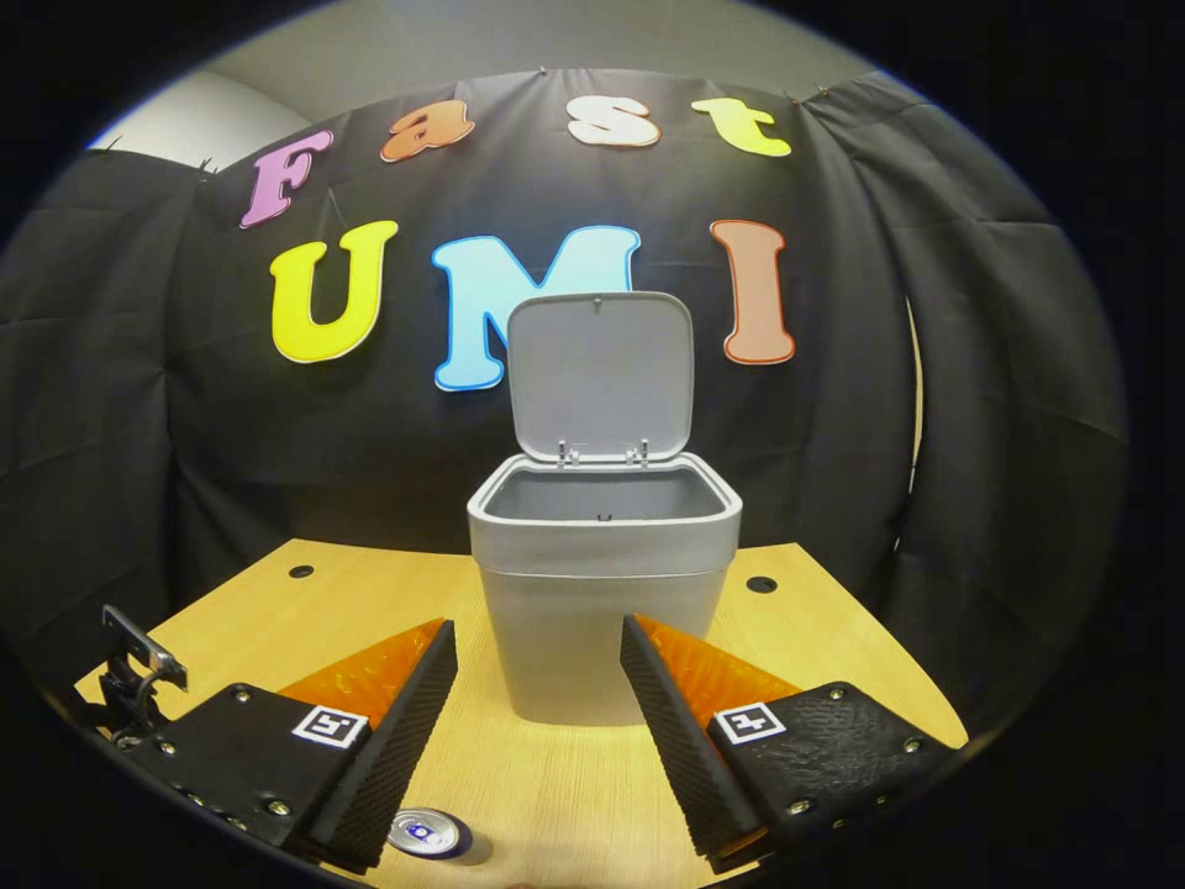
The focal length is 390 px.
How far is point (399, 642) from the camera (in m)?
0.12
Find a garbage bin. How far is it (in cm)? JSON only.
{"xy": [601, 580], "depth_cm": 25.6}
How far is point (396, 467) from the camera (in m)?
0.67
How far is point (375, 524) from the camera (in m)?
0.72
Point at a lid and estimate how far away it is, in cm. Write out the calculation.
Position in the image: (601, 374)
Opposite edges: (507, 378), (694, 378)
Size in pixels = 694 - 507 = 187 px
True size: about 19.1 cm
Distance = focal length * true size / size in pixels = 390 * 19.1 / 187 = 39.8 cm
